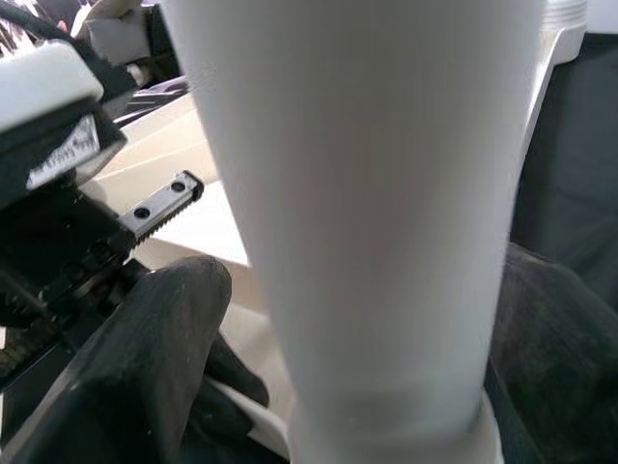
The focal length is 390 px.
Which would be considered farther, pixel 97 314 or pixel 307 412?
pixel 97 314

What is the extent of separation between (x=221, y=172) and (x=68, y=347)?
0.345 feet

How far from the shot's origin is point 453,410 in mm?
73

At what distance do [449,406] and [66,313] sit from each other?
0.110 metres

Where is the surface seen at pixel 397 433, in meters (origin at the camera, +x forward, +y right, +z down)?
(0.070, 0.016, 0.037)

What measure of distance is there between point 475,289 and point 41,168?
3.96 inches

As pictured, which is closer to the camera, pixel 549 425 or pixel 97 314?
pixel 549 425

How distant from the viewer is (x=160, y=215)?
14.8 centimetres

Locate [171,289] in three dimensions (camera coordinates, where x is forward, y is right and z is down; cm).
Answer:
(7.2, -2.5, 1.2)

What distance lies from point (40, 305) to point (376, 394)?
0.337 ft

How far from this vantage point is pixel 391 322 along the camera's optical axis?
0.056m

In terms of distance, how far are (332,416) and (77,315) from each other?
0.093 m

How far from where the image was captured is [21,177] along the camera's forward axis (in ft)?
0.304

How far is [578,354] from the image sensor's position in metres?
0.058

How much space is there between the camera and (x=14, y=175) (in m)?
0.091

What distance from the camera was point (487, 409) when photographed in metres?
0.085

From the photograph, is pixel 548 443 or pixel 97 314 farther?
pixel 97 314

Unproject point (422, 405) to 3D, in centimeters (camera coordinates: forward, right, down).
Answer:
(6.8, 2.0, 3.1)

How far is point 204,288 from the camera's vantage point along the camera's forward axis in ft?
0.271

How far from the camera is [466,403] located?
75mm

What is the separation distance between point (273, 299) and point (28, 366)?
107 millimetres
